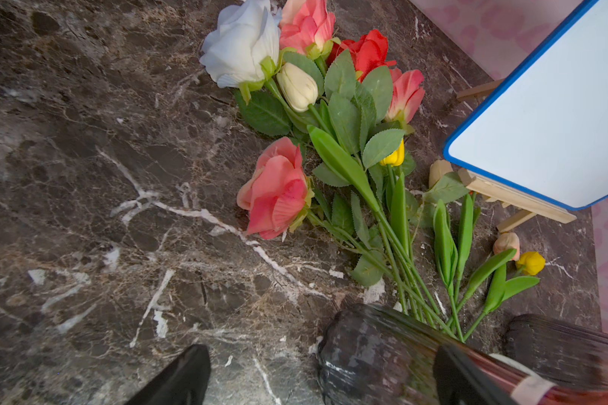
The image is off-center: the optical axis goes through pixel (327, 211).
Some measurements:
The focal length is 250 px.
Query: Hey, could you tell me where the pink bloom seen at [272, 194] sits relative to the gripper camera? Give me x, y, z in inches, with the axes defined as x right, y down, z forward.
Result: (-1.5, -0.6, 8.0)
